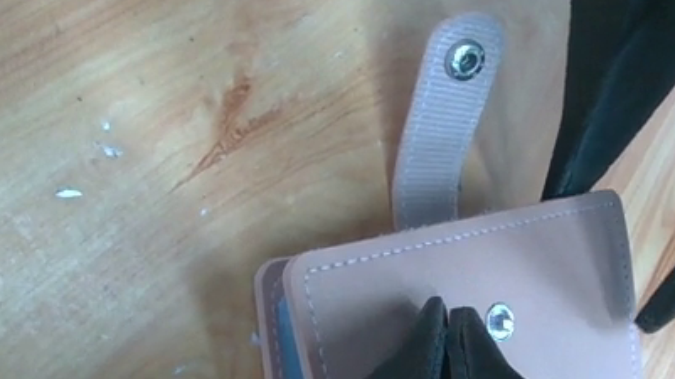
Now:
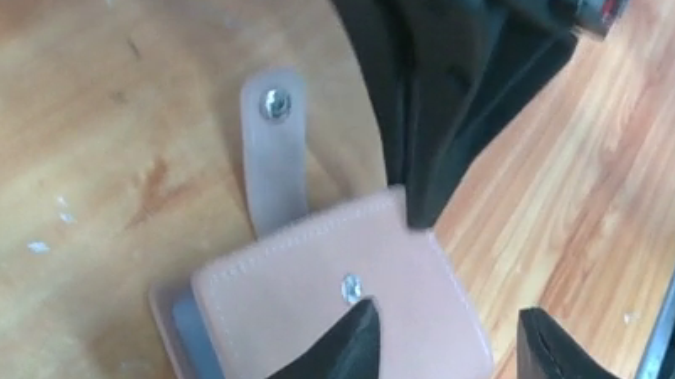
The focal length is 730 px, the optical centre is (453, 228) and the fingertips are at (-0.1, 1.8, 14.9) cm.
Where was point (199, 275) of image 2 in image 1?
[296, 263]
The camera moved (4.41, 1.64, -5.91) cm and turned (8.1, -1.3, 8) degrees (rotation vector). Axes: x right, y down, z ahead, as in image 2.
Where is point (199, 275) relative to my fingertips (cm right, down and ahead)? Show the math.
In image 1: (296, 263)
Lens distortion: small
Corrected for the turn = (296, 263) rotated by (-8.1, 1.3, -8) degrees = (324, 388)
Disparity in x = 324 - 199 = 125 px
Pixels from centre = 324 - 453 = -129 px
Depth = (focal length · move right - pixels from centre · move ahead) / disparity = (730 · 4.41 - (-129) · (-5.91)) / 125 = (3219.3 - 762.39) / 125 = 2456.91 / 125 = 19.7 cm
Right of the camera = (x - centre x) · depth / focal length = (199 - 453) · 19.7 / 730 = -6.9 cm
Down from the camera = (y - centre y) · depth / focal length = (275 - 228) · 19.7 / 730 = 1.3 cm
From the fingertips = (right, down, depth) - fingertips = (-6.9, 1.3, 19.7) - (-0.1, 1.8, 14.9) = (-6.8, -0.5, 4.8) cm
Would closing now pinch that exact spot? no
